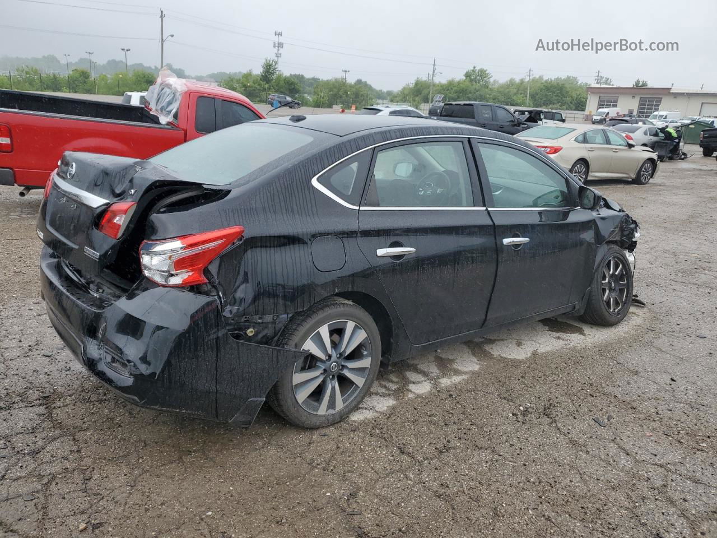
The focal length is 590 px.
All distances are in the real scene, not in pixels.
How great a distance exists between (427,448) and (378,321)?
0.74 m

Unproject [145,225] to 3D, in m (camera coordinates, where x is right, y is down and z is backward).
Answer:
(-0.99, -0.20, -2.76)

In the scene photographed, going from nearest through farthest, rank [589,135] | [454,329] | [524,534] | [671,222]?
[524,534] < [454,329] < [671,222] < [589,135]

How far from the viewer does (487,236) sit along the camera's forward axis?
3746 millimetres

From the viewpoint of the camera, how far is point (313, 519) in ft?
8.36

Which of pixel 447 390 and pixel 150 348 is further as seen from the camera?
pixel 447 390

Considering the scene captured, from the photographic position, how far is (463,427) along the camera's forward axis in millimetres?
3359

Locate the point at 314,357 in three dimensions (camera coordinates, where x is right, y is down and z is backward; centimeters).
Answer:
(-23, 46, -306)

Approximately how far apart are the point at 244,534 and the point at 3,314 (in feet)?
10.2

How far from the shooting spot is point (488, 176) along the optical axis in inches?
152

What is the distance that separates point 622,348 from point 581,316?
0.51m

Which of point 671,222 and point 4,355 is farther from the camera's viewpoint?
point 671,222

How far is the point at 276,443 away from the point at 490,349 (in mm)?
2036

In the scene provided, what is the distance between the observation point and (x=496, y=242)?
379cm

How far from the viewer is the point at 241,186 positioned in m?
2.91

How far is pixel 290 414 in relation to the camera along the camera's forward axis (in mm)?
3047

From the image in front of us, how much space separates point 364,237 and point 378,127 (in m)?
0.76

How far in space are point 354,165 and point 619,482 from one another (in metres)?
2.11

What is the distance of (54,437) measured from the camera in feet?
9.80

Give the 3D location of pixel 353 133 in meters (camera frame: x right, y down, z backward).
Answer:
(-0.03, -0.77, -3.36)

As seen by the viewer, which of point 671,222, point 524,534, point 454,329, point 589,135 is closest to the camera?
point 524,534

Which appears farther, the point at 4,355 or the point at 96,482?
the point at 4,355

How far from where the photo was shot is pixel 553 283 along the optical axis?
4305mm
